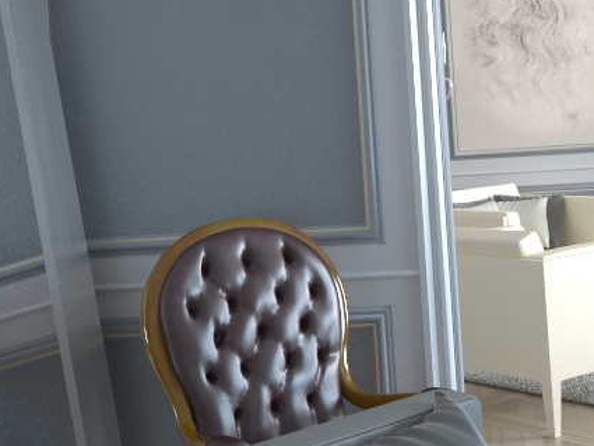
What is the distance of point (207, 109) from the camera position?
2.97 metres

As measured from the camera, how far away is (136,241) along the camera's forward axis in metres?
3.03

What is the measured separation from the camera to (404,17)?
2875mm

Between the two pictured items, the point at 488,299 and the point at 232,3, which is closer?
the point at 232,3

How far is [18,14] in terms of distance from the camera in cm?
275

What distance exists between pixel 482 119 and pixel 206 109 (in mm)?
3705

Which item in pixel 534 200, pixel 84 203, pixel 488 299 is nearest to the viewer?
pixel 84 203

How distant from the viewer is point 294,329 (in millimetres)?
2752

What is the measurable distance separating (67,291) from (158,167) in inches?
15.5

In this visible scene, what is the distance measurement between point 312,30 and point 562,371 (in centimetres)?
158

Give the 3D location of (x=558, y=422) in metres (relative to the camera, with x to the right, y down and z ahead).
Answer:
(0.81, 0.62, 3.90)

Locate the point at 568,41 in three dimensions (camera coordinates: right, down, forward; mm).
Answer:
(1415, -945, 6367)

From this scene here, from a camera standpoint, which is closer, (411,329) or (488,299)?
(411,329)

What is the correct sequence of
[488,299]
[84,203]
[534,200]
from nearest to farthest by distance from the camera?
[84,203], [488,299], [534,200]

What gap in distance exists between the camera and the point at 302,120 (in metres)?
2.94

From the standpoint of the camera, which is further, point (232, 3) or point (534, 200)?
point (534, 200)

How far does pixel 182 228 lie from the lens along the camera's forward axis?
3.01 m

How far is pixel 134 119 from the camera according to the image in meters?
3.00

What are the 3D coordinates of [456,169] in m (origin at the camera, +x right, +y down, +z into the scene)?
(0.84, -0.28, 6.52)

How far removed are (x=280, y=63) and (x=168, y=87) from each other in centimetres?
28

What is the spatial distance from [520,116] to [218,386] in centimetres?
412

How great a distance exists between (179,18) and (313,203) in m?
0.55

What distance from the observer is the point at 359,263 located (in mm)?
2958
